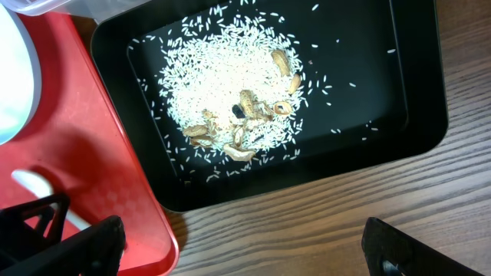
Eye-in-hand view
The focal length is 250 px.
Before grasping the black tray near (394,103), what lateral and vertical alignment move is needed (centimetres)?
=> 14.4 cm right and 0.3 cm up, then it's aligned.
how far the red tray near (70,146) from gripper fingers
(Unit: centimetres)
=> 27.3 cm away.
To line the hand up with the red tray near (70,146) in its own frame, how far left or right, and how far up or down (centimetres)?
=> The sideways and vertical offset from the gripper's axis to the red tray near (70,146) is 19.8 cm left and 5.5 cm down.
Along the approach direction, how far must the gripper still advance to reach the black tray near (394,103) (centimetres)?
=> 15.8 cm in the pointing direction.
